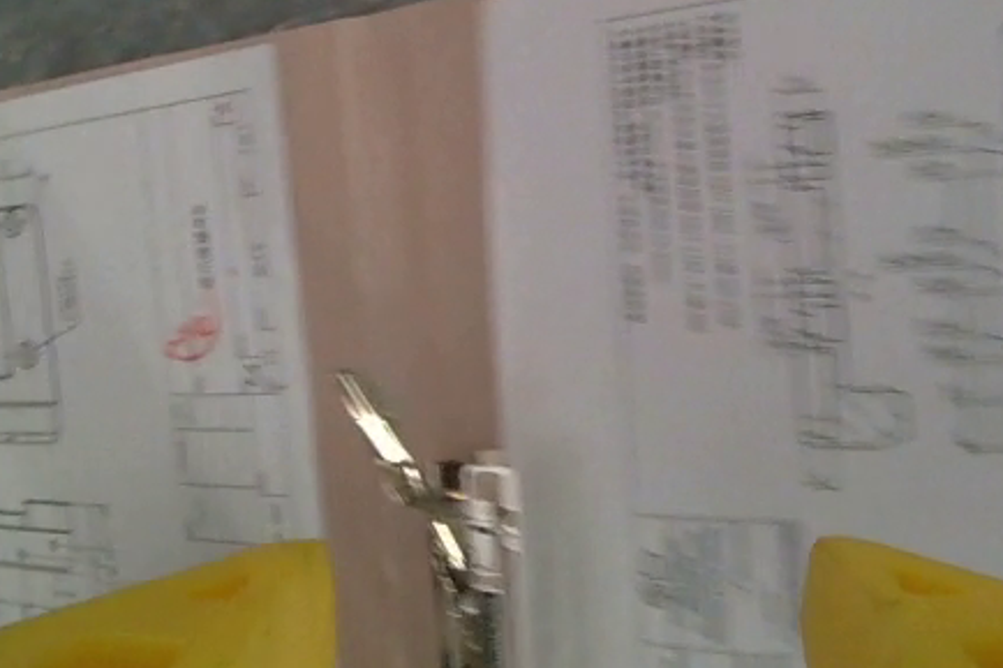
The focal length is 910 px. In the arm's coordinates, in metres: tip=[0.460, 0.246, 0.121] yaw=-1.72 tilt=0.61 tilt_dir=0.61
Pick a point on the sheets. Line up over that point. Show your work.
Sheets: pixel (904, 225)
Spot straight below the gripper: (778, 405)
Error right in the picture ≈ 0.024 m
Error up in the picture ≈ 0.036 m
Picture right, in the arm's axes = (cos(yaw), sin(yaw)) = (cos(-1.72), sin(-1.72)) = (-0.149, -0.989)
Picture up, in the arm's axes = (-sin(yaw), cos(yaw)) = (0.989, -0.149)
Move = error right · picture right + error up · picture up = 0.024 · (-0.149, -0.989) + 0.036 · (0.989, -0.149) = (0.032, -0.029) m
Target = tip + move = (0.460, 0.246) + (0.032, -0.029) = (0.492, 0.217) m
Length of the move = √(0.032² + (-0.029)²) = 0.043 m
Already lined up (within 0.02 m)? 0.043 ≥ 0.02, so no
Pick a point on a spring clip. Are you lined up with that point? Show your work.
Spring clip: pixel (484, 583)
Spot straight below the gripper: (778, 405)
Error right in the picture ≈ -0.068 m
Error up in the picture ≈ -0.048 m
Picture right, in the arm's axes = (cos(yaw), sin(yaw)) = (cos(-1.72), sin(-1.72)) = (-0.149, -0.989)
Picture up, in the arm's axes = (-sin(yaw), cos(yaw)) = (0.989, -0.149)
Move = error right · picture right + error up · picture up = -0.068 · (-0.149, -0.989) + (-0.048) · (0.989, -0.149) = (-0.037, 0.074) m
Target = tip + move = (0.460, 0.246) + (-0.037, 0.074) = (0.423, 0.320) m
Length of the move = √((-0.037)² + 0.074²) = 0.083 m
Lined up (within 0.02 m)? 0.083 ≥ 0.02, so no
